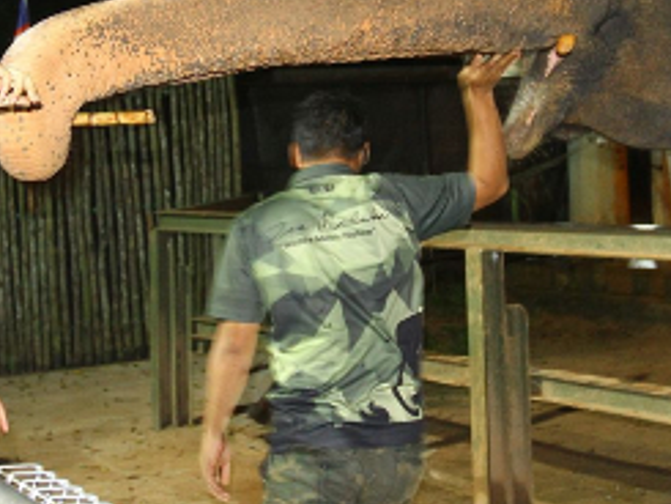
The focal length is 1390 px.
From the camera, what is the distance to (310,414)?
3.21 m

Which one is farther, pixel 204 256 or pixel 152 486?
pixel 204 256

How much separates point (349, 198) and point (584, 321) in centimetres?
759

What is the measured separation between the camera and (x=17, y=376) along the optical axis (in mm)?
10104

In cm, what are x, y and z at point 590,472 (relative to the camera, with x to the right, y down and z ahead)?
(107, 93, 587)

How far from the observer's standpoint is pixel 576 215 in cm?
1036

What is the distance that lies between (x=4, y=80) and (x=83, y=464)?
4.77m

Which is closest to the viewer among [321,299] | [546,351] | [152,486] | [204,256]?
[321,299]

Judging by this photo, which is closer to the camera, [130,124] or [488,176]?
[488,176]

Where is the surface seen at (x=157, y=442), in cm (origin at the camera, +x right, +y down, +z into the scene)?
(-88, 95, 725)

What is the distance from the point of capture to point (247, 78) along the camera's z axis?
43.2 ft

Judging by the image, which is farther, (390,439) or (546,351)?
(546,351)

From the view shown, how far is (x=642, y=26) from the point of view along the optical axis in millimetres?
3514

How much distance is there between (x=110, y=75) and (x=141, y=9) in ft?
0.55

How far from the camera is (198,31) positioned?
8.27 feet

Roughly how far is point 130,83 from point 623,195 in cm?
828

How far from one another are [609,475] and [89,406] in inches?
149

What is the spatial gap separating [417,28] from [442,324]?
8444 mm

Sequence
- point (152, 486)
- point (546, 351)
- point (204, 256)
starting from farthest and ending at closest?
point (204, 256), point (546, 351), point (152, 486)

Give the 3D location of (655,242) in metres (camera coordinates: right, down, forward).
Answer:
(0.91, -0.02, 3.89)

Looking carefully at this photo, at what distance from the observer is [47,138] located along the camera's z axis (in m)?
2.35

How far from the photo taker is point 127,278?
10.5 meters

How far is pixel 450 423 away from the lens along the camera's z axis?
7056mm
